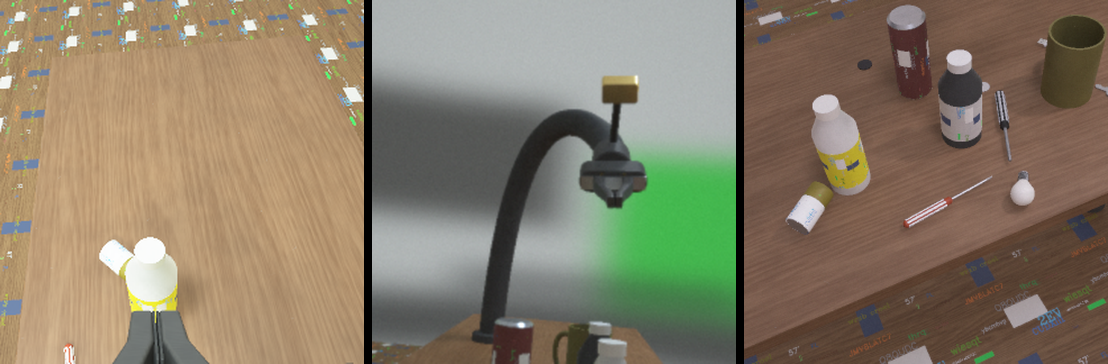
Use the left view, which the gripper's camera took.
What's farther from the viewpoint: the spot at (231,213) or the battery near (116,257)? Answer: The spot at (231,213), it's more distant.
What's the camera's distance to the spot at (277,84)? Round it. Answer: 81cm or so.
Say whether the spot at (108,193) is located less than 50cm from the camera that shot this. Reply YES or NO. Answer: NO
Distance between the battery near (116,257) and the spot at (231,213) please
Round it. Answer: They're about 19cm apart.
